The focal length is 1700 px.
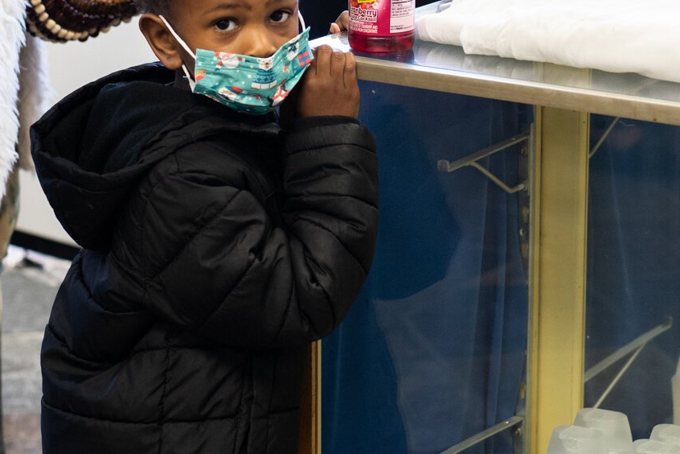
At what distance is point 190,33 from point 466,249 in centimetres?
44

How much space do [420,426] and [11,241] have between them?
6.76 ft

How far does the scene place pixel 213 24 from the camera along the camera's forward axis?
151 cm

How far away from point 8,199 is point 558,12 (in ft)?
3.14

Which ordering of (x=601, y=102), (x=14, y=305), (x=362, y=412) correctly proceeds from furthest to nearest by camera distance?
(x=14, y=305) > (x=362, y=412) > (x=601, y=102)

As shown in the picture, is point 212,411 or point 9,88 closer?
point 212,411

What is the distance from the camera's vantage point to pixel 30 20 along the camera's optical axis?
78.4 inches

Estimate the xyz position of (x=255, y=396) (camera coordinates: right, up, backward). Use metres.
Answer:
(-0.08, -0.15, -1.57)

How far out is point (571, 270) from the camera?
1.87 m

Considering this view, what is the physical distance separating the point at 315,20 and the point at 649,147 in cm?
55

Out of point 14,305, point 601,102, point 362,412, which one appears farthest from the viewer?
point 14,305

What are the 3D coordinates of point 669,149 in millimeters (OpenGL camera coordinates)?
(348, 81, -1776)

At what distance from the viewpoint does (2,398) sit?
2995 millimetres

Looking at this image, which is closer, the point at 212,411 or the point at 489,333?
the point at 212,411

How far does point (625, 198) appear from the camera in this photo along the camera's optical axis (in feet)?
5.95

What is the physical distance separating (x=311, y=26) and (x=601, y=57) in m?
0.79

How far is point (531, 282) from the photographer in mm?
1889

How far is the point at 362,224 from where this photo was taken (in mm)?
1511

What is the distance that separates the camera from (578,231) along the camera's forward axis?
185cm

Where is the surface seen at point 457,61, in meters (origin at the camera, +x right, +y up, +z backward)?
(0.11, 0.15, -1.53)

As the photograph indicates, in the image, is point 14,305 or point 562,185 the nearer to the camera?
point 562,185

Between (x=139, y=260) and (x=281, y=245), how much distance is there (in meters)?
0.13

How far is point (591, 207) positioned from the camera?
1.84m
